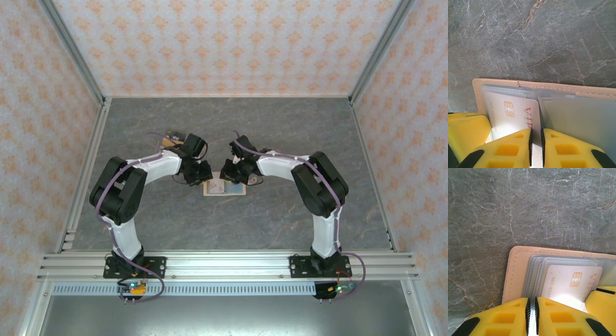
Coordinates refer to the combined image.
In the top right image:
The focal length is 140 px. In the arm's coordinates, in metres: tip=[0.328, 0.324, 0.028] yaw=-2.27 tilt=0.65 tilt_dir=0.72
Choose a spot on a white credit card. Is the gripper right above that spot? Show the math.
White credit card: pixel (511, 115)
Going straight down, the gripper lands at: (539, 133)
Error right in the image ~ -0.027 m
Error up in the image ~ 0.003 m
Image right, in the arm's axes = (cos(yaw), sin(yaw)) = (cos(-2.27), sin(-2.27)) = (-0.644, -0.765)
Image up, in the arm's axes = (-sin(yaw), cos(yaw)) = (0.765, -0.644)
Move = error right * image right + error up * image up = -0.027 * (-0.644, -0.765) + 0.003 * (0.765, -0.644) = (0.020, 0.019) m
Target = tip + move = (0.328, 0.324) + (0.020, 0.019) = (0.348, 0.343) m
Distance to move = sqrt(0.020**2 + 0.019**2) = 0.028 m
Lined up (within 0.02 m)? 0.028 >= 0.02, so no
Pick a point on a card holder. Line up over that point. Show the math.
Card holder: pixel (563, 89)
Going straight down, the gripper lands at: (539, 133)
Error right in the image ~ 0.013 m
Error up in the image ~ 0.034 m
Image right, in the arm's axes = (cos(yaw), sin(yaw)) = (cos(-2.27), sin(-2.27)) = (-0.644, -0.765)
Image up, in the arm's axes = (-sin(yaw), cos(yaw)) = (0.765, -0.644)
Move = error right * image right + error up * image up = 0.013 * (-0.644, -0.765) + 0.034 * (0.765, -0.644) = (0.018, -0.032) m
Target = tip + move = (0.328, 0.324) + (0.018, -0.032) = (0.346, 0.292) m
Distance to move = sqrt(0.018**2 + (-0.032)**2) = 0.037 m
Lined up already (within 0.02 m)? 0.037 >= 0.02, so no
